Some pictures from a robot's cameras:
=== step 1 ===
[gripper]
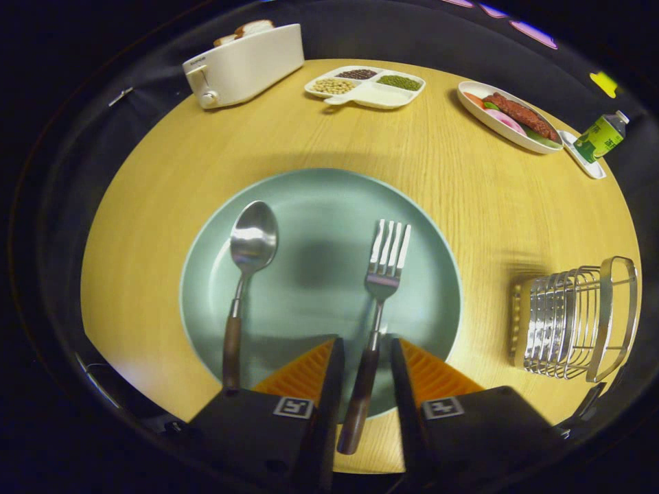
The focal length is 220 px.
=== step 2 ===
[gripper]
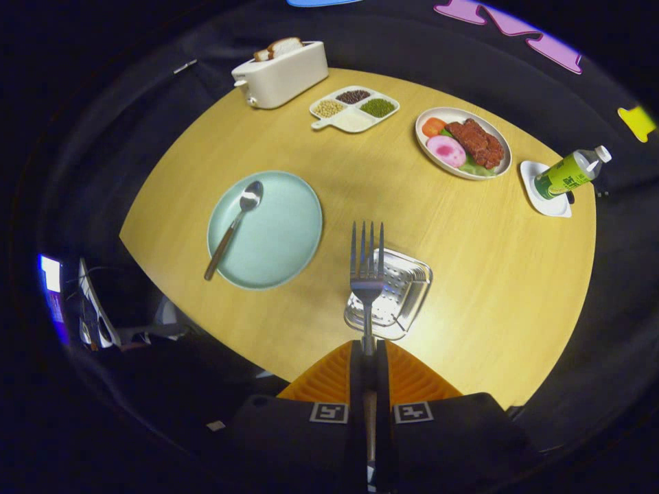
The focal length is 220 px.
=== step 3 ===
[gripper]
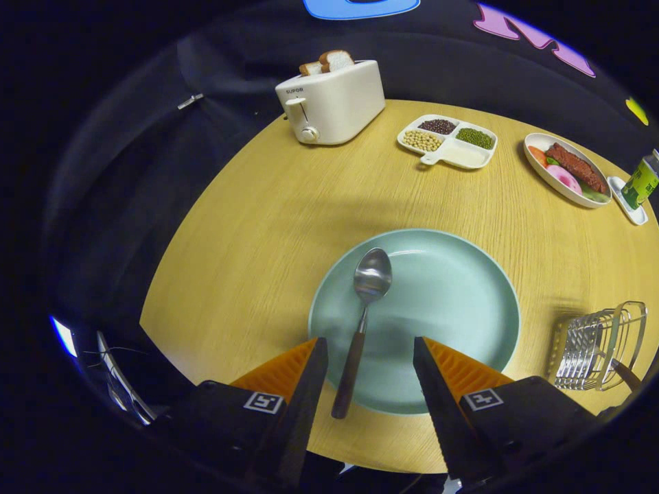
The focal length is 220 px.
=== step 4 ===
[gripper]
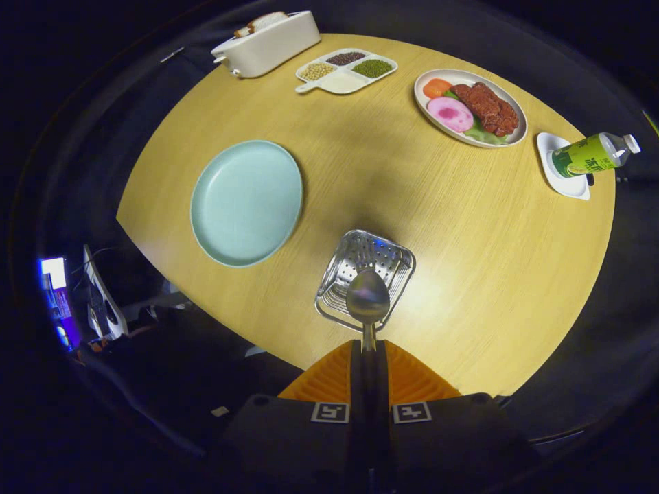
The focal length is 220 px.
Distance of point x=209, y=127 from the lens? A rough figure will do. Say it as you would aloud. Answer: Fourteen inches.
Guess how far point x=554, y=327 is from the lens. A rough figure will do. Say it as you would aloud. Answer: Nine inches.
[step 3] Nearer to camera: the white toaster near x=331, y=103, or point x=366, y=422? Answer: Point x=366, y=422.
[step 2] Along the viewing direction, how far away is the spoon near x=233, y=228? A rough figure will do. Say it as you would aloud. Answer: Fourteen inches.
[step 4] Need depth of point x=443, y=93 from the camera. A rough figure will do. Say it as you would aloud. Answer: Ten inches.
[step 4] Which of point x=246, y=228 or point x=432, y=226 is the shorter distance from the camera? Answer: Point x=432, y=226.
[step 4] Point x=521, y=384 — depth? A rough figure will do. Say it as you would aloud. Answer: Nine inches.
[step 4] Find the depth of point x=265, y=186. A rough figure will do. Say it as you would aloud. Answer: Thirteen inches.
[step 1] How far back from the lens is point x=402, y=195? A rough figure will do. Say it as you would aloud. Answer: Six inches.
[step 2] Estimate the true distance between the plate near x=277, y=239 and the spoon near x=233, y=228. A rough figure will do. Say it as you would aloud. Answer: Three inches.
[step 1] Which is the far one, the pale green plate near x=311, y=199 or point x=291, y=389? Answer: The pale green plate near x=311, y=199.
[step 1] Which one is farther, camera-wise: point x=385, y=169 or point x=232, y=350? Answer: Point x=385, y=169.
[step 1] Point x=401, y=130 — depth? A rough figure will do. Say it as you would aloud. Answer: Nine inches.
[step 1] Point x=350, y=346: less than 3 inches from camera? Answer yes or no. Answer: No.
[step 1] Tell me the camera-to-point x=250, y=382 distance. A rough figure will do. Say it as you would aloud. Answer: Five inches.
